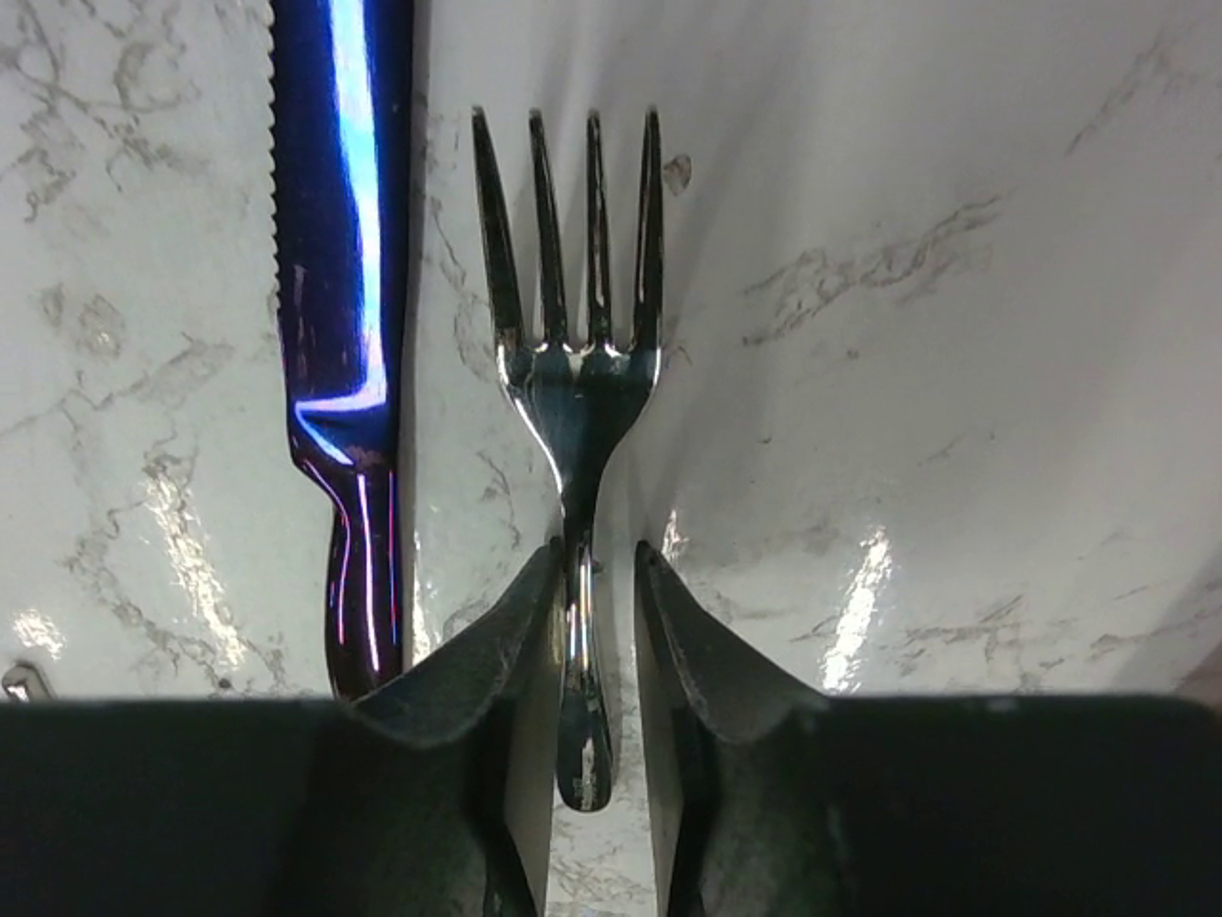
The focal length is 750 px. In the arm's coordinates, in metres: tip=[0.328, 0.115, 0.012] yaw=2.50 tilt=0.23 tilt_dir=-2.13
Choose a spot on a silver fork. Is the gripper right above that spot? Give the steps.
Silver fork: at (579, 396)
Where the gripper would land: (598, 556)
Offset right in the picture ≈ -0.003 m
Offset up in the picture ≈ 0.042 m
Picture right, in the arm's axes = (cos(yaw), sin(yaw)) = (cos(2.50), sin(2.50)) = (-0.801, 0.598)
Picture up, in the arm's axes = (-sin(yaw), cos(yaw)) = (-0.598, -0.801)
Move = offset right × picture right + offset up × picture up = -0.003 × (-0.801, 0.598) + 0.042 × (-0.598, -0.801) = (-0.023, -0.035) m
Goal = tip + move = (0.328, 0.115) + (-0.023, -0.035) = (0.305, 0.080) m
Length of the move = √((-0.023)² + (-0.035)²) = 0.042 m
Lined up (within 0.02 m)? 0.042 ≥ 0.02, so no
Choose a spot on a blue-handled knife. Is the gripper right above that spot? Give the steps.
Blue-handled knife: at (340, 52)
Where the gripper would land: (598, 556)
Offset right in the picture ≈ -0.031 m
Offset up in the picture ≈ 0.092 m
Picture right, in the arm's axes = (cos(yaw), sin(yaw)) = (cos(2.50), sin(2.50)) = (-0.801, 0.598)
Picture up, in the arm's axes = (-sin(yaw), cos(yaw)) = (-0.598, -0.801)
Move = offset right × picture right + offset up × picture up = -0.031 × (-0.801, 0.598) + 0.092 × (-0.598, -0.801) = (-0.030, -0.092) m
Goal = tip + move = (0.328, 0.115) + (-0.030, -0.092) = (0.298, 0.023) m
Length of the move = √((-0.030)² + (-0.092)²) = 0.097 m
Lined up (within 0.02 m)? 0.097 ≥ 0.02, so no
